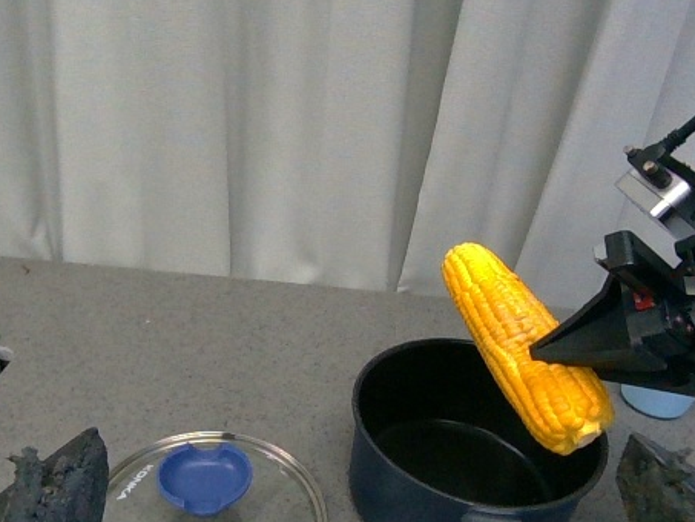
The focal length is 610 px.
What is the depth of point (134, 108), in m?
0.63
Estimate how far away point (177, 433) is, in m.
0.51
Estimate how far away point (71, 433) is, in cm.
49.8
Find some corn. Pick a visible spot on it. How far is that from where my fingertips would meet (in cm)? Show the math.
Where the fingertips would meet: at (363, 451), depth ≈ 10.2 cm
Corn: at (559, 399), depth ≈ 32.2 cm
Forward = object depth - fingertip depth = 32.2 - 10.2 = 22.0 cm
Right of the fingertips ≈ 12.6 cm
Down from the fingertips ≈ 1.3 cm
Total distance = √(forward² + right² + down²) = √(22.0² + 12.6² + 1.3²) = 25.4 cm
